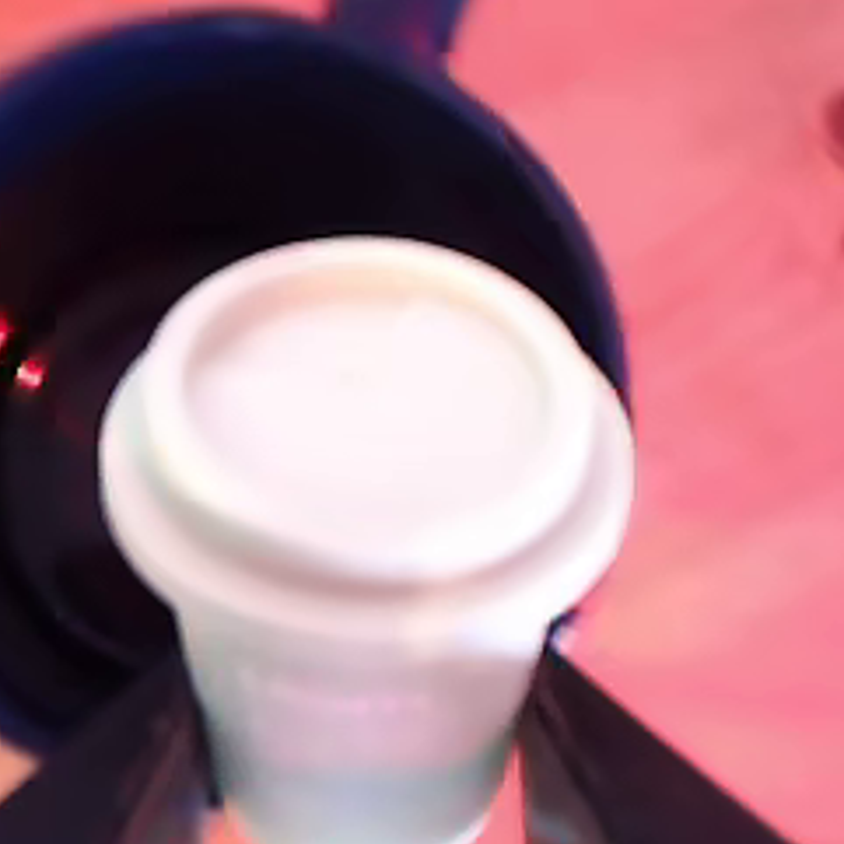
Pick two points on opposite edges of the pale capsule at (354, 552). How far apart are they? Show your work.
Real size ~ 3.1 cm
Edge pixels: (102, 428), (545, 647)
Size in the image = sqrt((545 - 102)**2 + (647 - 428)**2) = 494 px
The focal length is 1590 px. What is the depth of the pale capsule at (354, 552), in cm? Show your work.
Distance from the camera = focal length * real size / size in the image = 1590 * 3.1 / 494 = 10.0 cm
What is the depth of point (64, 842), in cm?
9.8
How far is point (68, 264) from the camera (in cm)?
21.4
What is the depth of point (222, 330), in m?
0.102
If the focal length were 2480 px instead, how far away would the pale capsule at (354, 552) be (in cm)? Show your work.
Distance from the camera = focal length * real size / size in the image = 2480 * 3.1 / 494 = 15.6 cm
